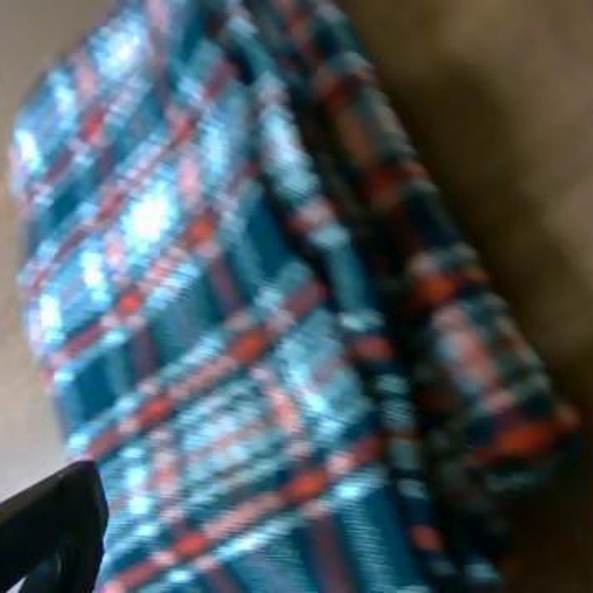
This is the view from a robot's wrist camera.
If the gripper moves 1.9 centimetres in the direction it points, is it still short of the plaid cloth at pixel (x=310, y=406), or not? yes
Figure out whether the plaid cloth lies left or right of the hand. left
